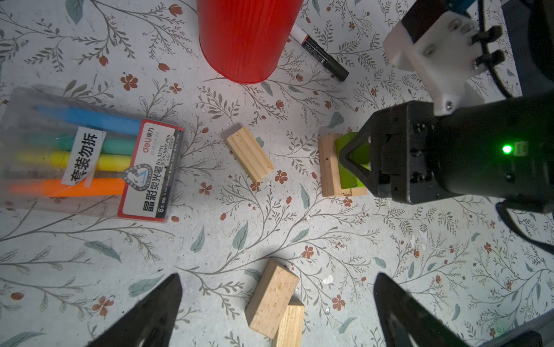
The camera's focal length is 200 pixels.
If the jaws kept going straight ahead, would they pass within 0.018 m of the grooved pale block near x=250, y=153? no
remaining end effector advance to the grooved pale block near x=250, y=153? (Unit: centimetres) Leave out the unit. 15.5
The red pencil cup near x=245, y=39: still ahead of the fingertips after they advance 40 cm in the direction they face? no
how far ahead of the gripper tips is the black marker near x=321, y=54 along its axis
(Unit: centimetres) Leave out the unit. 26.7
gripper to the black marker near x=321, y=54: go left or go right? right
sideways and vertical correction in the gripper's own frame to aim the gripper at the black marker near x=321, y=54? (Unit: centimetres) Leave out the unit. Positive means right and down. 6.8, -10.6
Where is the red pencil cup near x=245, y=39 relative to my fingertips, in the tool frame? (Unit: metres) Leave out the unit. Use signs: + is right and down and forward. -0.028, -0.111, 0.164
